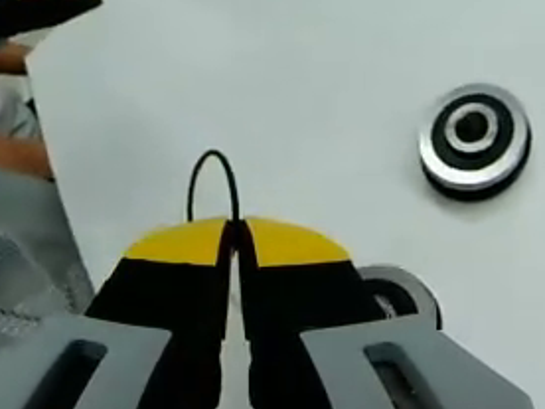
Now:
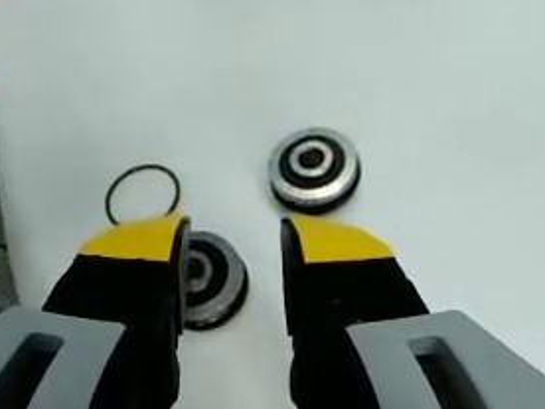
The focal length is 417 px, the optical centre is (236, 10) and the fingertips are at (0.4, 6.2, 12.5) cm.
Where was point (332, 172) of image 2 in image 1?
[504, 137]
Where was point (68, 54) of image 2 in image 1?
[121, 98]
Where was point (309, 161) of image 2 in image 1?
[468, 131]
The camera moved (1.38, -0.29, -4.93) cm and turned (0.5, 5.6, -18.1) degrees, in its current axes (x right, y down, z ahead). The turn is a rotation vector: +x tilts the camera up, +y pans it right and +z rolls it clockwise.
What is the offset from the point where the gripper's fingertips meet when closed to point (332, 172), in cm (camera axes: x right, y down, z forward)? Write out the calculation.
Match in image 1: (504, 137)
Lens distortion: too large to triangulate
Depth ~ 17.2 cm
Right of the camera ~ 4.3 cm
Down from the camera ~ 7.2 cm
From the fingertips = (right, down, depth) - fingertips = (4.3, 7.2, 17.2) - (0.4, 6.2, 12.5) = (3.9, 1.0, 4.7) cm
If I closed now, would that point be between the fingertips? no
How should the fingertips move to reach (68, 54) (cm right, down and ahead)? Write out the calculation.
Match in image 1: (121, 98)
Lens distortion: too large to triangulate
Depth ~ 33.9 cm
Right of the camera ~ -14.5 cm
Down from the camera ~ 3.8 cm
From the fingertips = (right, down, depth) - fingertips = (-14.5, 3.8, 33.9) - (0.4, 6.2, 12.5) = (-14.9, -2.4, 21.4) cm
If I closed now, would that point be between the fingertips? no
